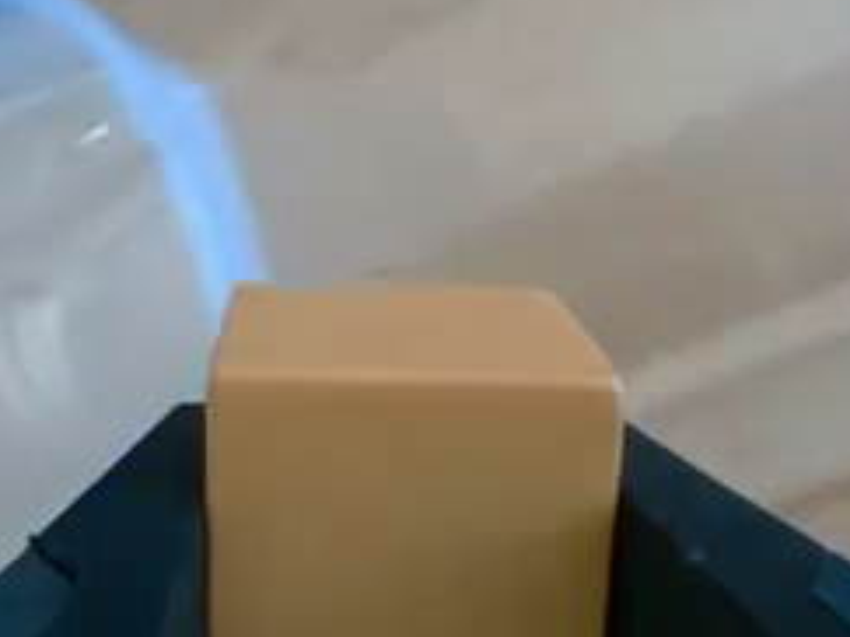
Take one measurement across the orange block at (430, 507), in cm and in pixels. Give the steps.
Real span ≈ 3.1 cm
Endpoints: (203, 504), (612, 510)
Span in pixels = √((612 - 203)² + (510 - 504)²) = 409 px
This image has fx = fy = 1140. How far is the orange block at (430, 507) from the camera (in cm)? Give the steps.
Depth = focal length × real span / span in pixels = 1140 × 3.1 / 409 = 8.6 cm
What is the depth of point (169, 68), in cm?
29.0
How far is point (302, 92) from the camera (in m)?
0.287
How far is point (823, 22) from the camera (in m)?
0.259
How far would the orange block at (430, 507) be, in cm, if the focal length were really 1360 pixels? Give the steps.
Depth = focal length × real span / span in pixels = 1360 × 3.1 / 409 = 10.3 cm
